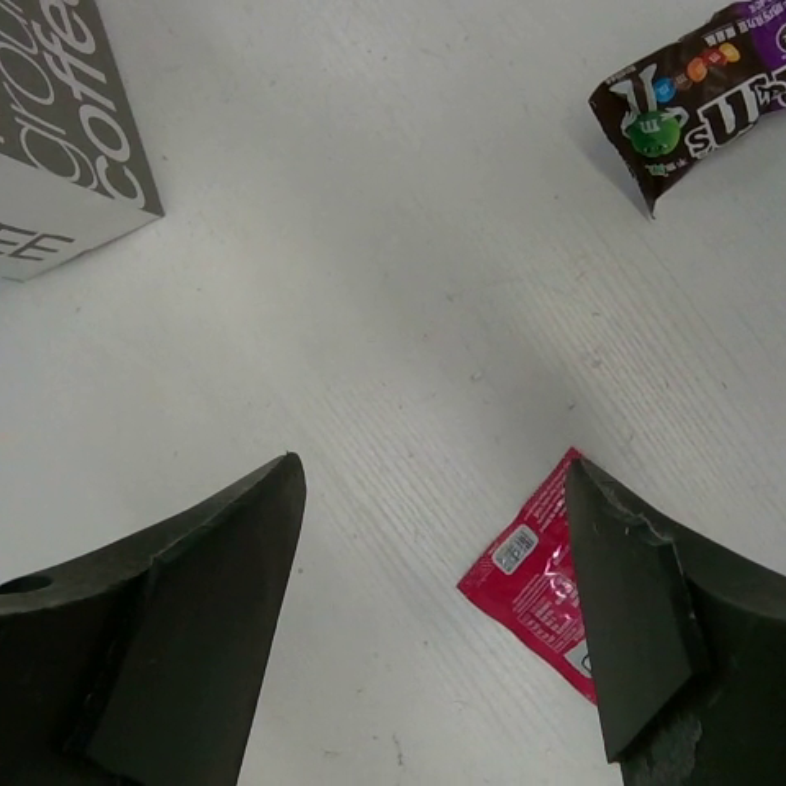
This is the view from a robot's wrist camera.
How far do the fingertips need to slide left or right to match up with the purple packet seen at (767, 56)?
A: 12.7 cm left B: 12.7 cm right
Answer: B
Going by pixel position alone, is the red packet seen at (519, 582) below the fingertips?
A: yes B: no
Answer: A
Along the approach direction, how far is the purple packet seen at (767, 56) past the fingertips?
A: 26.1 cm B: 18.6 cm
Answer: B
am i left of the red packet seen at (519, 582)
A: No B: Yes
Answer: B
